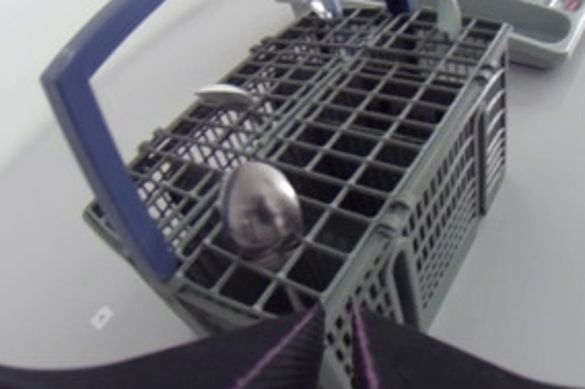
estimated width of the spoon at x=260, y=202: 27 millimetres
